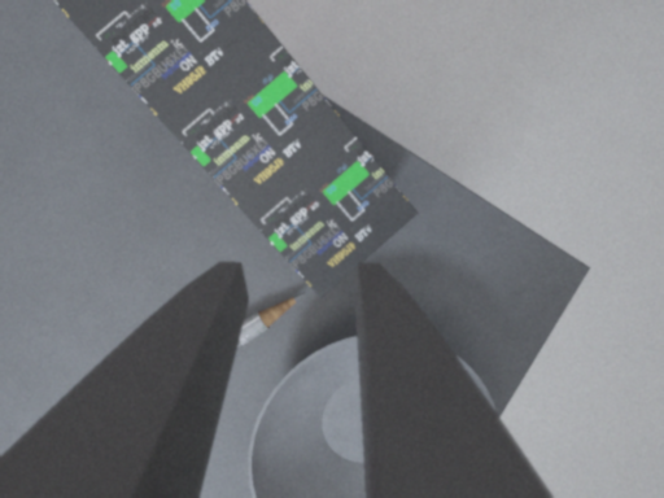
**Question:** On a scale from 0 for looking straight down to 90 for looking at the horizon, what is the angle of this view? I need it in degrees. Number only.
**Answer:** 8

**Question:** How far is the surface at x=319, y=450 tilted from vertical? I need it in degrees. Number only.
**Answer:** 56

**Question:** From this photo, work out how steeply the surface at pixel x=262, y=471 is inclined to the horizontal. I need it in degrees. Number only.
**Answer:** 51

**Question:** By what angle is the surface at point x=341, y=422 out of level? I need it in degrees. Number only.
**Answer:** 0

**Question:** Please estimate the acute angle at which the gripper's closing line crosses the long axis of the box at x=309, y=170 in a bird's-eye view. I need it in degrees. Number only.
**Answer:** 49

